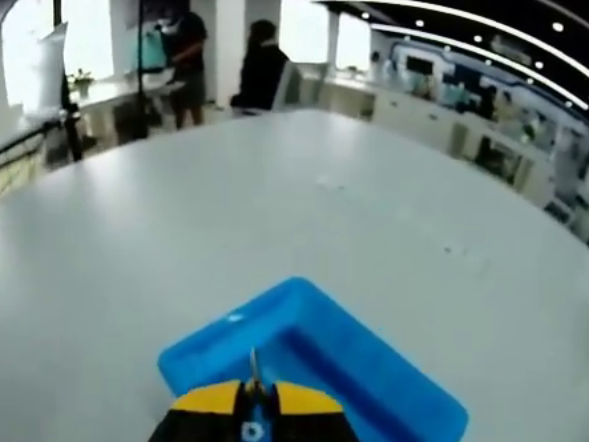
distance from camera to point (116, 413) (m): 0.14
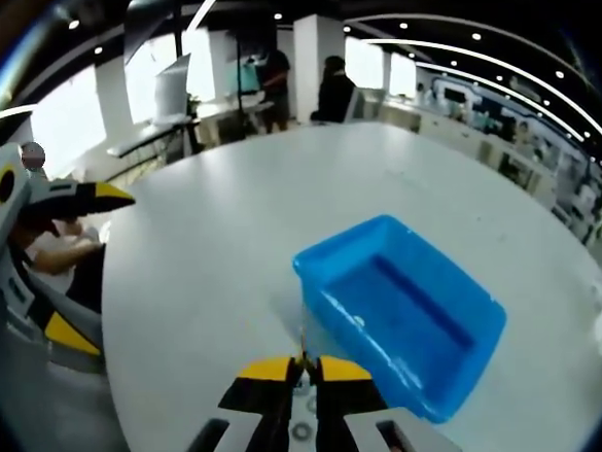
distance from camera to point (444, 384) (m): 0.12
